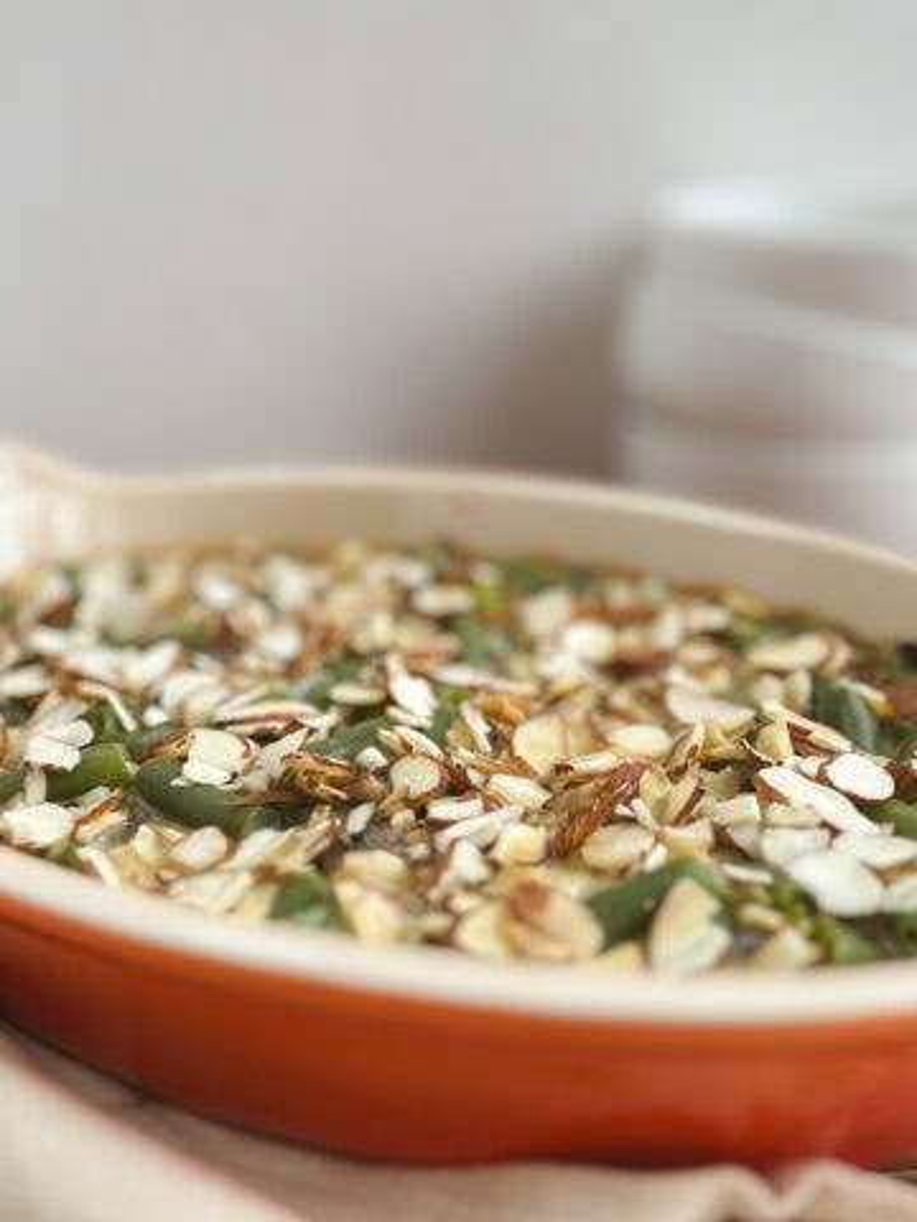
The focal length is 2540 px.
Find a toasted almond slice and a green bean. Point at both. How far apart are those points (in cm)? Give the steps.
Toasted almond slice: pixel (813, 800), depth ≈ 42.0 cm
Green bean: pixel (197, 800), depth ≈ 43.0 cm
Difference in the image plane ≈ 10.3 cm
Depth difference = 43.0 − 42.0 = 1.0 cm
Distance = √(difference in the image plane² + depth difference²) = √(10.3² + 1.0²) = 10.3 cm
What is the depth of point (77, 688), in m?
0.48
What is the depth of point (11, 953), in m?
0.40
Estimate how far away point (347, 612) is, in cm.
54.7
